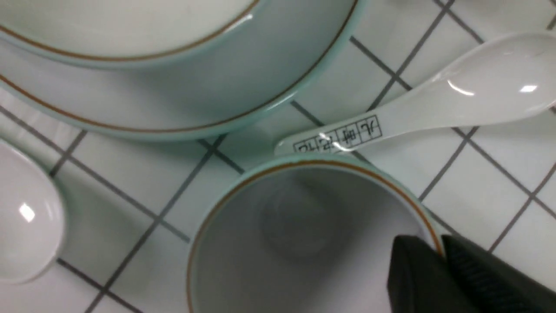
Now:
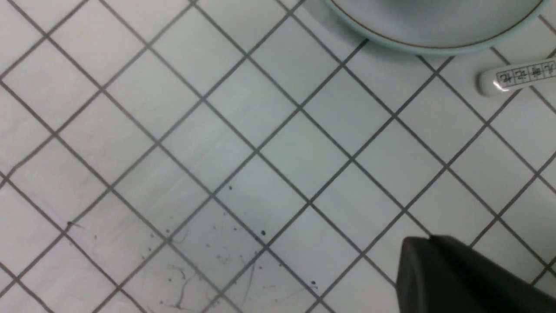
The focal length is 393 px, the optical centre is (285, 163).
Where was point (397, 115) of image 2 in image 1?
[162, 217]
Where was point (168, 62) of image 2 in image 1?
out of view
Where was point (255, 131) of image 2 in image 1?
out of view
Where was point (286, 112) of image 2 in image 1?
out of view
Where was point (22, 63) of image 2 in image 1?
out of view
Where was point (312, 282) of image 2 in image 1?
out of view
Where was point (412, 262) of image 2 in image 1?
on the gripper
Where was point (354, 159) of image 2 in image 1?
[107, 287]
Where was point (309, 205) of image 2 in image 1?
out of view
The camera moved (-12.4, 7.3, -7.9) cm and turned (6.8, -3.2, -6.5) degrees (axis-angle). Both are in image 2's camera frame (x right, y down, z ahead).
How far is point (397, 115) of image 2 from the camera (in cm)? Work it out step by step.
In image 1: (162, 217)
Lens distortion: small
With the camera's turn undone = (162, 217) rotated by (-6.8, 3.2, 6.5) degrees = (175, 251)
Parallax in x = 175 - 397 = -222 px
Pixels from centre = 175 - 285 = -110 px
Depth = (focal length * move right - pixels from centre * move ahead) / parallax = (393 * (-12.4) - (-110) * (-7.9)) / (-222) = (-4873.2 - 869) / (-222) = -5742.2 / (-222) = 25.9 cm
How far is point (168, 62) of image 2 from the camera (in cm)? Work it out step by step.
In image 1: out of view, so can't triangulate
Estimated depth ~ 25.4 cm
